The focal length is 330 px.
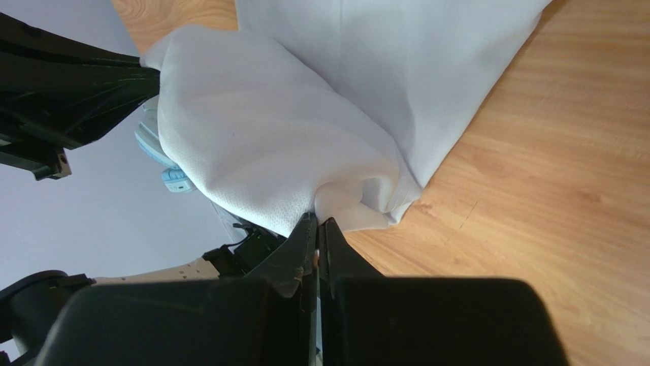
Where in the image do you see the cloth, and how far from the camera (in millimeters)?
[267, 145], 166 millimeters

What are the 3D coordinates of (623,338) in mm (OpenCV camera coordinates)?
(176, 91, 189)

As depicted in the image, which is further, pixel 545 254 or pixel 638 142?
pixel 545 254

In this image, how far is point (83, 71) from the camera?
0.182m

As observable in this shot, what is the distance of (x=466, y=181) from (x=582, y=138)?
7.1 centimetres

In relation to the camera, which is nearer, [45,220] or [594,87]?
[594,87]

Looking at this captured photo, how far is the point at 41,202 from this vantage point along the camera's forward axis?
2.076 feet

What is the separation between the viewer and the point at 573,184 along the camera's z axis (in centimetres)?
16.1

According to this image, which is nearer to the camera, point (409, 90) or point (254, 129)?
point (254, 129)

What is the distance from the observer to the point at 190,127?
0.557 feet

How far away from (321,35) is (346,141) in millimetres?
92

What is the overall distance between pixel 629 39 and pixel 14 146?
11.35 inches

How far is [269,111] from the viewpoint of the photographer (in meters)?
0.180

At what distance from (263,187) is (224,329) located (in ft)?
0.410

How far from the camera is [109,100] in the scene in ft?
0.695

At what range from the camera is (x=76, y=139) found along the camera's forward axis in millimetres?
209

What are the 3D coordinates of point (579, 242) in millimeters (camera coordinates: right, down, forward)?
(140, 33, 176)

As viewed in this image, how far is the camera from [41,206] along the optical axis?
24.98 inches
